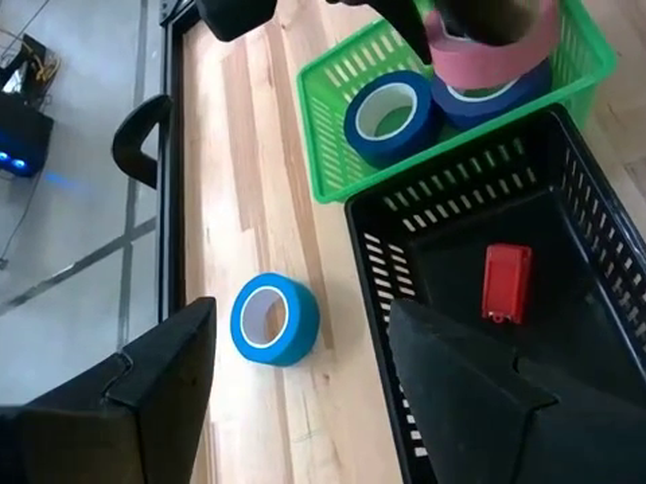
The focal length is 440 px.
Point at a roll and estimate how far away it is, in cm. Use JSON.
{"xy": [281, 348], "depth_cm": 27.9}
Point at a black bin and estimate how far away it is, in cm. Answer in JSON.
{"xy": [516, 188], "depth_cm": 23.5}
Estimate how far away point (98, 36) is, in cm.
313.7
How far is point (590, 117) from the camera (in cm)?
23.1
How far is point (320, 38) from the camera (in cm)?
38.8
